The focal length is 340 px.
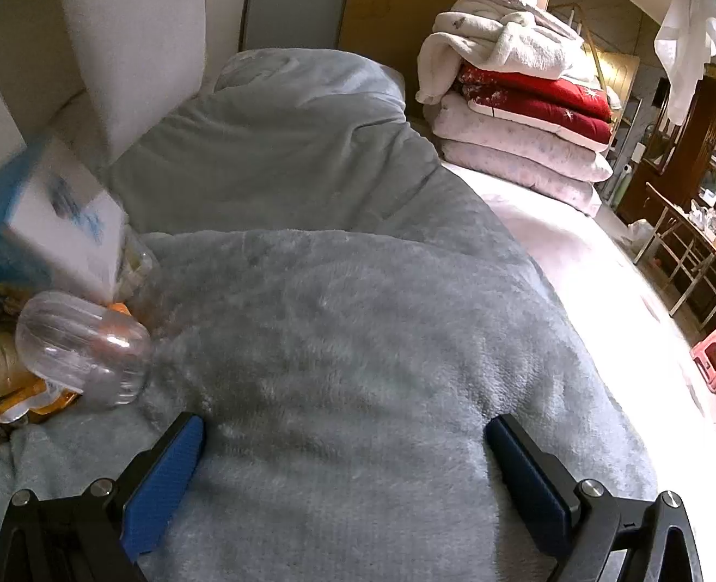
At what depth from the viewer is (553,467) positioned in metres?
0.077

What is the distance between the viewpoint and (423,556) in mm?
72

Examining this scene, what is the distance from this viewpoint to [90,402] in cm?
12.2

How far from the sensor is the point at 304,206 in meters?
0.433

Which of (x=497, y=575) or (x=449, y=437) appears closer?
(x=497, y=575)

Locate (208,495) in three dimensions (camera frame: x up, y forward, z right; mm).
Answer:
(-67, 89, -50)

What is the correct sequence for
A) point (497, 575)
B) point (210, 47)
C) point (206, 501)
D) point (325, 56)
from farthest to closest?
point (210, 47) > point (325, 56) > point (206, 501) > point (497, 575)

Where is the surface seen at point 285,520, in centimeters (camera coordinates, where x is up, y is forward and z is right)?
(-6.8, 8.2, -2.1)

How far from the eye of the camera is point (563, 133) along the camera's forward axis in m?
0.818

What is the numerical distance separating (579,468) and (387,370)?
0.088 m

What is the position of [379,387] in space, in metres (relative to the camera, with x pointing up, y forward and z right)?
(-0.035, 0.117, 0.008)

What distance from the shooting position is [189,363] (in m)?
0.141

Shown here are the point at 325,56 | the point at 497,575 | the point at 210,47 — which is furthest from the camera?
the point at 210,47

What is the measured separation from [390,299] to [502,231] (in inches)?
11.54

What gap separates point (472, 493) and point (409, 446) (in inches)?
1.07

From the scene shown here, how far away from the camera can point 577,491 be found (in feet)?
0.210

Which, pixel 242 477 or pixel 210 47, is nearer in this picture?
pixel 242 477

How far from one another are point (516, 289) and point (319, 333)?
102mm

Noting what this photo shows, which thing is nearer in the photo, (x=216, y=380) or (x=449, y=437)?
(x=449, y=437)

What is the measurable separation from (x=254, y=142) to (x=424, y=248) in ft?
1.454

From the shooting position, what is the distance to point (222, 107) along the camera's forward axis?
0.499 m

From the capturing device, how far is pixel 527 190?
95.6 cm

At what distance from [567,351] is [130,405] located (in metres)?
0.213
